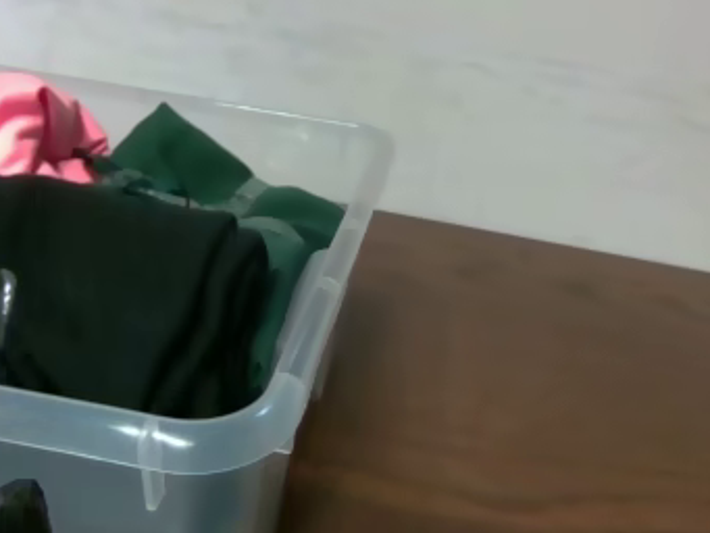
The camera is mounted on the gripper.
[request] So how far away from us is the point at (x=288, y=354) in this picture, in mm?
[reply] It's roughly 193 millimetres from the lens.
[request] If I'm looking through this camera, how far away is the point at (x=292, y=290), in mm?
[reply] The point at (x=292, y=290) sits about 280 millimetres away.
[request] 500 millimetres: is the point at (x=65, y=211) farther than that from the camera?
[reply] no
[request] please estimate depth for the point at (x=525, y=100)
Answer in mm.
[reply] Maybe 567 millimetres.
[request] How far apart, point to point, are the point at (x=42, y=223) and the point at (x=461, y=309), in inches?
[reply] approx 12.4 inches
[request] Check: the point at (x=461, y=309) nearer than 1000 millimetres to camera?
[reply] yes
